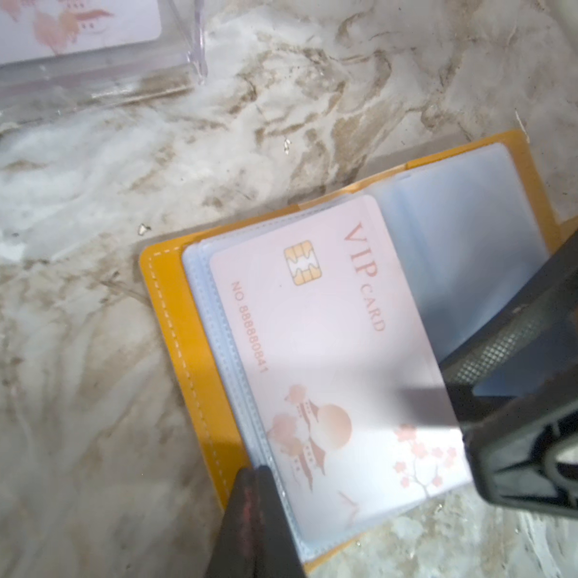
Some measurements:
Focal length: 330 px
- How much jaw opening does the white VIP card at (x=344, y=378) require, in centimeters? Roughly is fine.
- 5 cm
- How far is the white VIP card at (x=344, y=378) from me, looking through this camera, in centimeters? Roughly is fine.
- 9 cm
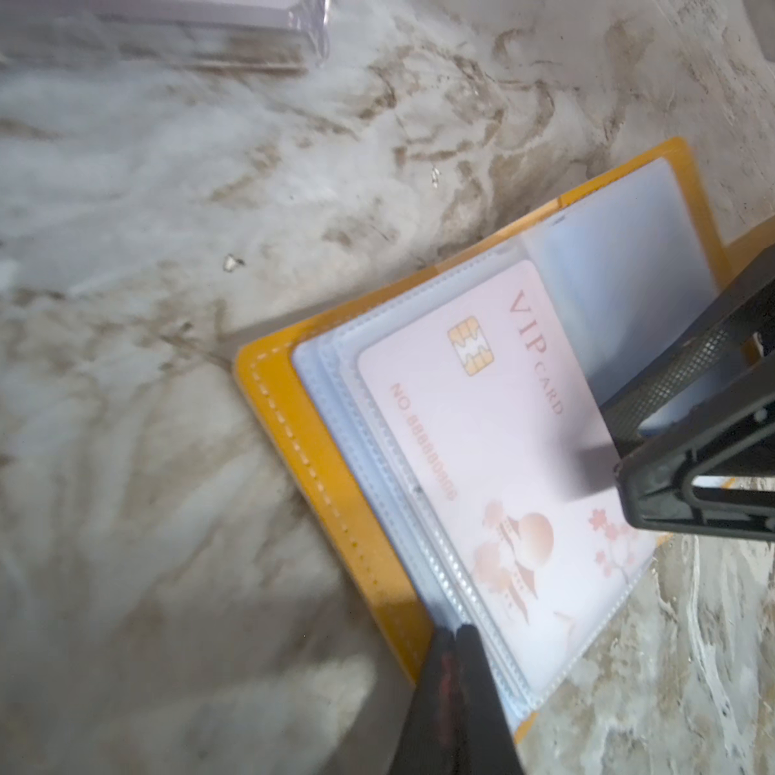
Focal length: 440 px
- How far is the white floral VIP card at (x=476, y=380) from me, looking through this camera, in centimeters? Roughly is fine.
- 10 cm
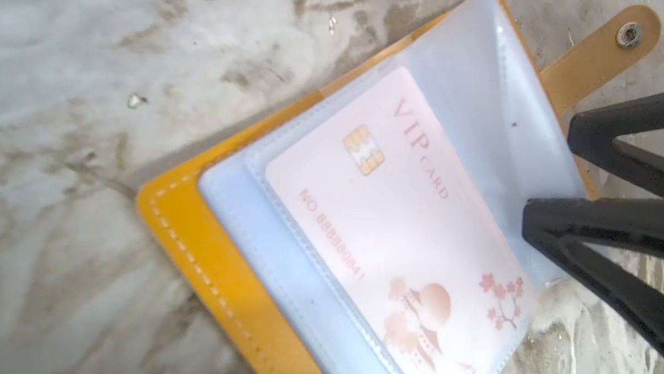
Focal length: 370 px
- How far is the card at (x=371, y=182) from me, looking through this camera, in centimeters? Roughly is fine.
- 10 cm
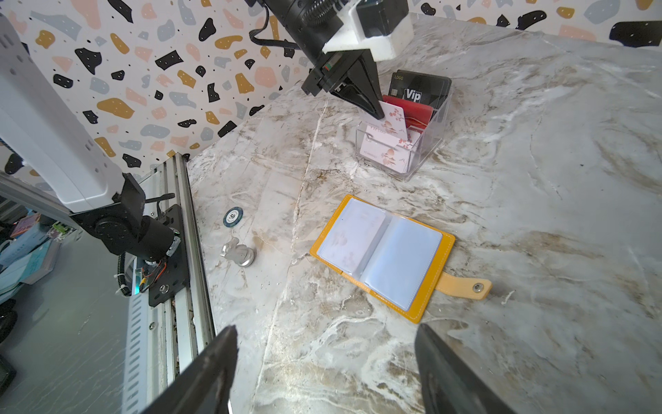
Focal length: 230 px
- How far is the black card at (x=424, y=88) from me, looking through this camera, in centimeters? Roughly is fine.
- 34 cm
